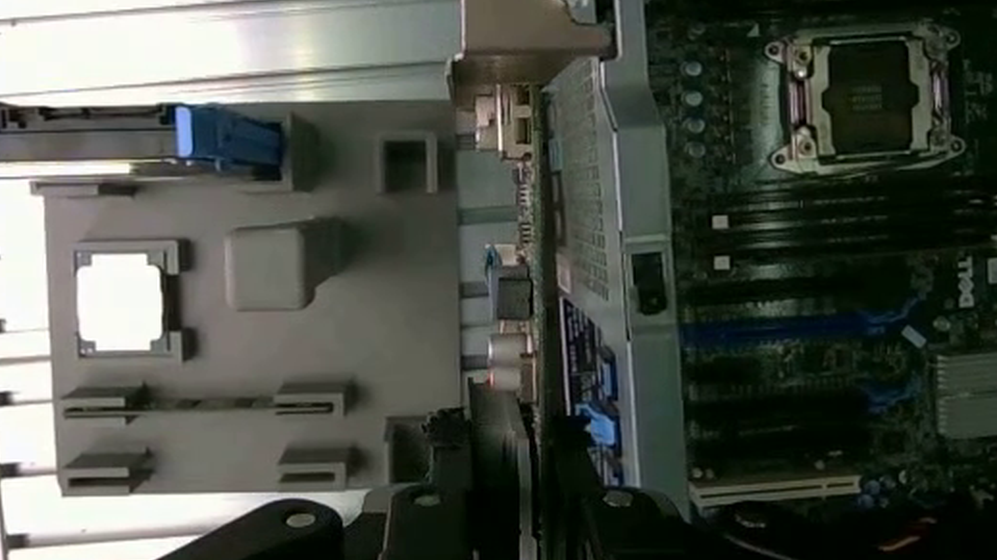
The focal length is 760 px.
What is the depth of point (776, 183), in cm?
38.9
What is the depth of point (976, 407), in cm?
39.2
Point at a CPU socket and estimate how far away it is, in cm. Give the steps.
Position in the image: (867, 95)
Endpoints: (786, 105), (947, 94)
Size in the image = √((947 − 786)² + (105 − 94)²) = 161 px
Actual size ≈ 8.4 cm
Distance = focal length × actual size ÷ size in the image = 760 × 8.4 ÷ 161 = 39.7 cm
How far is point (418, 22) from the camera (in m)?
0.404
